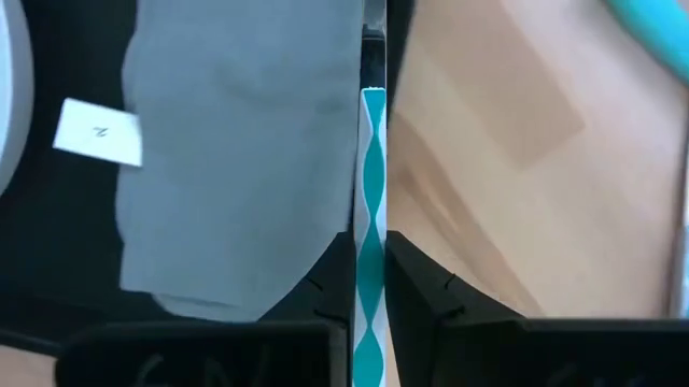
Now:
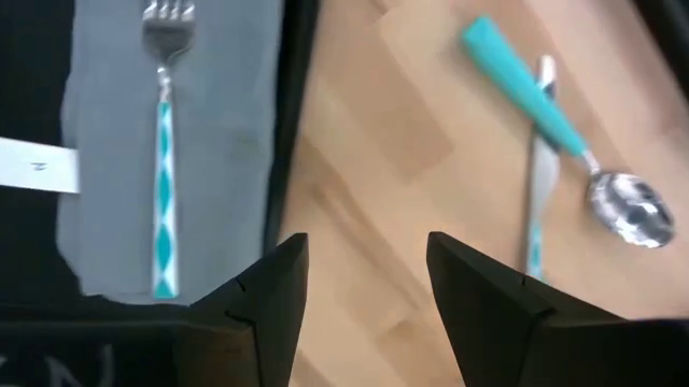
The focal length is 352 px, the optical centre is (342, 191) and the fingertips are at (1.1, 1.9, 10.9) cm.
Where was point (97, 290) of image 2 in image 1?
[142, 287]
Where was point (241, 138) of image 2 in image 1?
[324, 105]
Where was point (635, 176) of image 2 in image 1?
out of view
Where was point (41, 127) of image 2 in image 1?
[107, 79]
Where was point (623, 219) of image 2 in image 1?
out of view
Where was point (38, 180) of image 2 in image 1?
[99, 147]
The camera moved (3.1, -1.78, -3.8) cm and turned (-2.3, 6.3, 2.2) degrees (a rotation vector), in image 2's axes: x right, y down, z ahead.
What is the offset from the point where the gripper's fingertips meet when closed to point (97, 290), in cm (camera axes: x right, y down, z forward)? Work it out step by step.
Match in image 1: (142, 287)
Lens distortion: small, but the point shifts too little to triangulate reliably
Estimated depth ≈ 22.6 cm
Right of the camera ≈ -16.0 cm
Down from the camera ≈ 6.5 cm
From the fingertips = (right, down, depth) - fingertips = (-16.0, 6.5, 22.6) - (1.1, 1.9, 10.9) = (-17.1, 4.6, 11.7) cm
Between the fingers? no
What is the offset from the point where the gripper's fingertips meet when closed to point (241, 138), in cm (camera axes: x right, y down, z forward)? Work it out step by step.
Match in image 1: (324, 105)
Lens distortion: small
Without the rotation = (324, 105) rotated by (2.3, -6.3, -2.2) degrees = (281, 90)
Shift in y = 90 - 138 = -48 px
Pixels from centre = 90 - 191 = -101 px
Depth = (focal length * move down - pixels from centre * move ahead) / shift = (352 * (-1.78) - (-101) * (-3.8)) / (-48) = (-626.56 - 383.8) / (-48) = -1010.36 / (-48) = 21.0 cm
Right of the camera = (x - centre x) * depth / focal length = (241 - 342) * 21.0 / 352 = -6.0 cm
Down from the camera = (y - centre y) * depth / focal length = (138 - 191) * 21.0 / 352 = -3.2 cm
From the fingertips = (right, down, depth) - fingertips = (-6.0, -3.2, 21.0) - (1.1, 1.9, 10.9) = (-7.1, -5.1, 10.1) cm
Between the fingers? no
